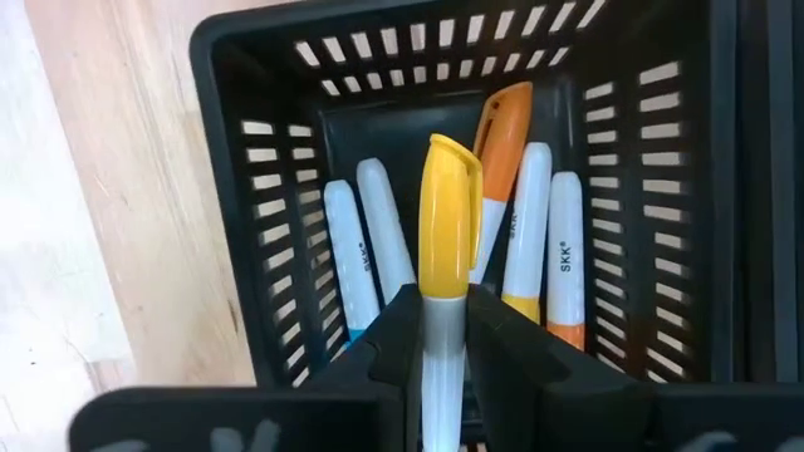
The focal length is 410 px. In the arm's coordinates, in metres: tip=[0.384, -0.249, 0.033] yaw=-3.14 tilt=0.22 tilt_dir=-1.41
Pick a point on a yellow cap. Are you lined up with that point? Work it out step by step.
Yellow cap: pixel (449, 215)
Going straight down, the gripper lands at: (443, 297)
Offset right in the image ~ 0.000 m
Offset up in the image ~ 0.023 m
Image right, in the arm's axes = (cos(yaw), sin(yaw)) = (cos(-3.14), sin(-3.14)) = (-1.000, -0.002)
Image up, in the arm's axes = (-sin(yaw), cos(yaw)) = (0.002, -1.000)
Move = offset right * image right + offset up * image up = 0.000 * (-1.000, -0.002) + 0.023 * (0.002, -1.000) = (0.000, -0.023) m
Goal = tip + move = (0.384, -0.249) + (0.000, -0.023) = (0.384, -0.272) m
Length of the move = sqrt(0.000**2 + (-0.023)**2) = 0.023 m
Lined up (within 0.02 m)? 0.023 >= 0.02, so no
